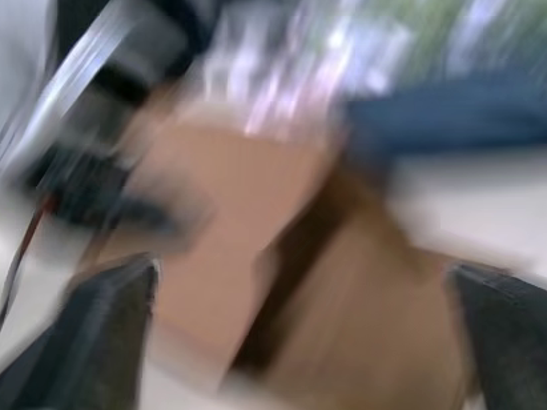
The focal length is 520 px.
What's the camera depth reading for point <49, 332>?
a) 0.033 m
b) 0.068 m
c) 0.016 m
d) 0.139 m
b
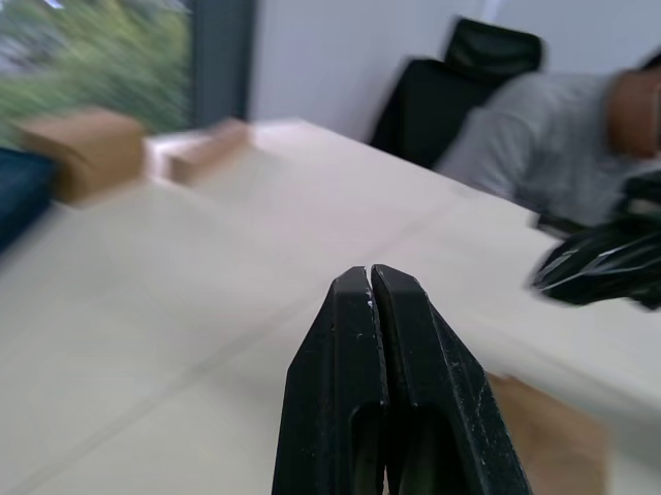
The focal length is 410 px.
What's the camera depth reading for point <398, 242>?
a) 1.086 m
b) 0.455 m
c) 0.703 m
b
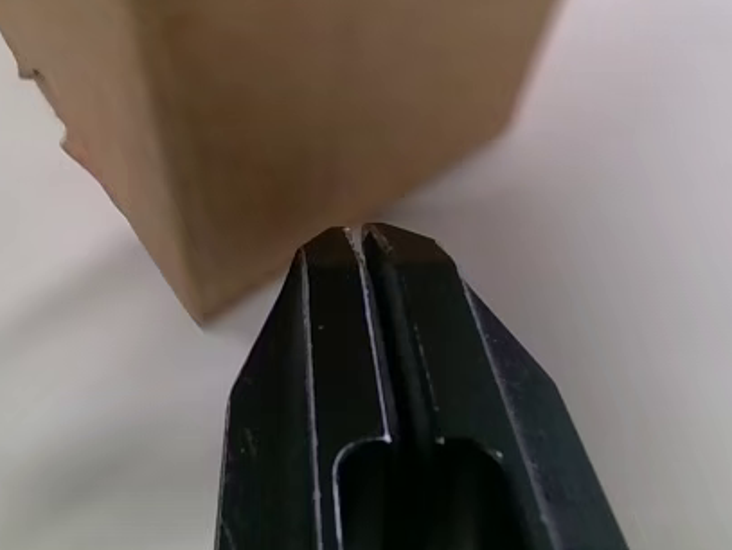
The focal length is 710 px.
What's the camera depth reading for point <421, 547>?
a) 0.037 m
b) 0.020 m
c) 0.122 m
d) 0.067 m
d
